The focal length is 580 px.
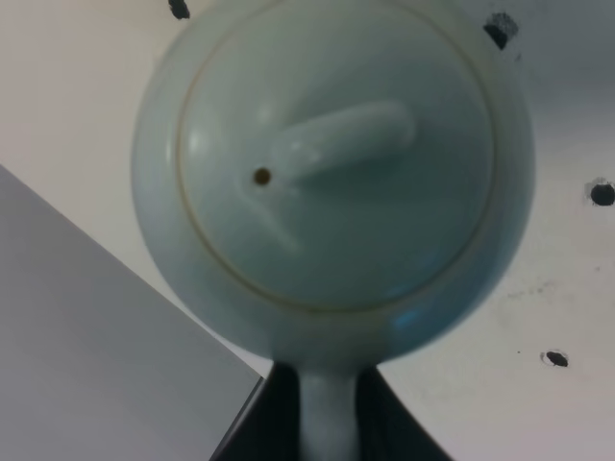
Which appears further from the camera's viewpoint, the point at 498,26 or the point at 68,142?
the point at 68,142

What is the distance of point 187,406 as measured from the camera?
1.635 feet

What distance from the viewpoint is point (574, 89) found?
17.4 centimetres

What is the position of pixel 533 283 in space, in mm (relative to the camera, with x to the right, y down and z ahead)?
(92, 23, 240)

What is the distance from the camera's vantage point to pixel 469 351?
29.4cm

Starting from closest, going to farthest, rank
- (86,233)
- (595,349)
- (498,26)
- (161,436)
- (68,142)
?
(498,26)
(595,349)
(68,142)
(86,233)
(161,436)

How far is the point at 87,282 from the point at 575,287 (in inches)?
14.15

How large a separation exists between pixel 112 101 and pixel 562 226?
20.3 centimetres

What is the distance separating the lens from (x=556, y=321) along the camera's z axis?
0.819 ft

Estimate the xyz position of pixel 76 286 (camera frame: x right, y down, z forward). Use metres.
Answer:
(-0.183, 0.047, 0.468)

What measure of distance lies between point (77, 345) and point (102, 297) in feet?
0.15

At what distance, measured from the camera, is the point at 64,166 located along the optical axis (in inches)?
13.39

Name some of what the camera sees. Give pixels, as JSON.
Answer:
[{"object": "pale blue porcelain teapot", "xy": [332, 173]}]

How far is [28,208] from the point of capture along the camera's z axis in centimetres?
40.6

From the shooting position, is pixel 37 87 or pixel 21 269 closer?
pixel 37 87

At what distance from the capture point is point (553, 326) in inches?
9.96

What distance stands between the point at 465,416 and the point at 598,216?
0.592 feet

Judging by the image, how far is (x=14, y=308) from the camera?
0.46 meters
